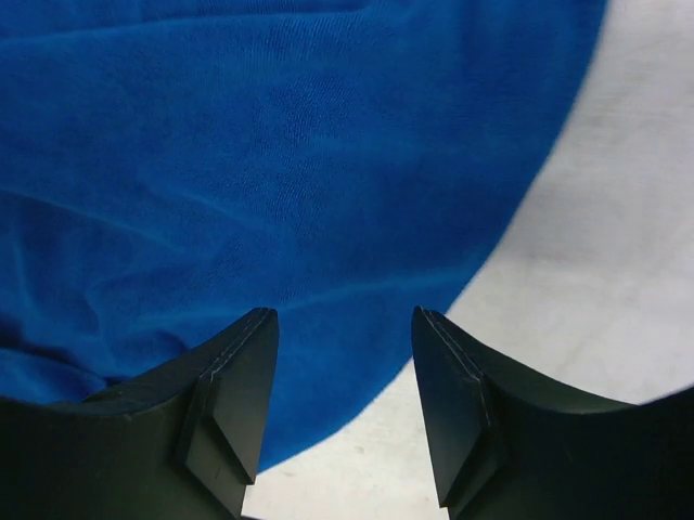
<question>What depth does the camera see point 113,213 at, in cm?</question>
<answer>Estimated at 21.3 centimeters.</answer>
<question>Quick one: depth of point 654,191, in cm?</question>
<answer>Around 16.6 centimeters.</answer>
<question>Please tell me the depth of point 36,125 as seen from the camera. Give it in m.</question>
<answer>It's about 0.200 meters away.</answer>
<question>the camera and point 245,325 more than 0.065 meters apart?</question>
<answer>yes</answer>
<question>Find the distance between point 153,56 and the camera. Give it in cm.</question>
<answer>Close to 17.6 centimeters.</answer>
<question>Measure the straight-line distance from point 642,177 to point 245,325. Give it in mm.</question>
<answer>roughly 159 millimeters</answer>
